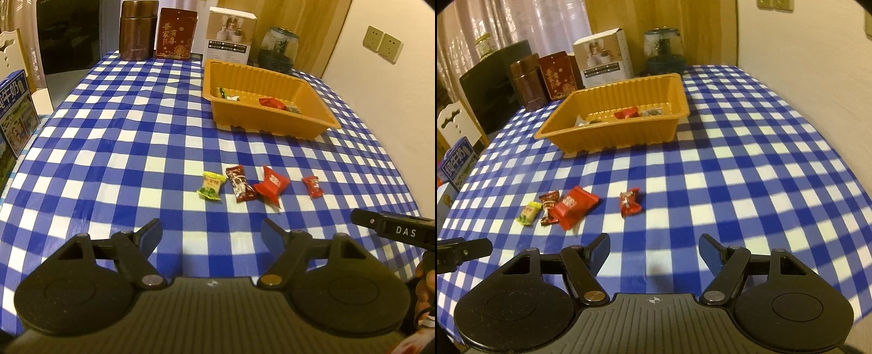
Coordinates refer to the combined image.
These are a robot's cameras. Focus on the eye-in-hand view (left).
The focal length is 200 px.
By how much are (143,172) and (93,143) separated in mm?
105

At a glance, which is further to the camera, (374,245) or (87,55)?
(87,55)

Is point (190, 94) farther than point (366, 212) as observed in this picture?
Yes

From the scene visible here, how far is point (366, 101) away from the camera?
1.678 ft

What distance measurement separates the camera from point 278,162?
324 mm

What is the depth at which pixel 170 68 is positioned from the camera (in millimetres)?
498

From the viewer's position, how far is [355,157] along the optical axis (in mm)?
389

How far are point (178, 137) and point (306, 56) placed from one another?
0.680 metres

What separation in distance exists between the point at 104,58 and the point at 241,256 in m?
0.662

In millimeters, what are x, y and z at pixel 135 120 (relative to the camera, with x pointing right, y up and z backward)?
(-133, 91, -330)

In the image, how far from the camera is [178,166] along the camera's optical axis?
0.929ft

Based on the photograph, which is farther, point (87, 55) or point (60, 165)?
point (87, 55)

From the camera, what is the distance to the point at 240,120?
1.155 ft

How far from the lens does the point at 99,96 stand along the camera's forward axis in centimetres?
36.3

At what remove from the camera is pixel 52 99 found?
69.8 centimetres

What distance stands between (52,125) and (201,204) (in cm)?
31.3

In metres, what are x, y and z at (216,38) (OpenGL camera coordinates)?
(0.014, 0.373, -0.478)
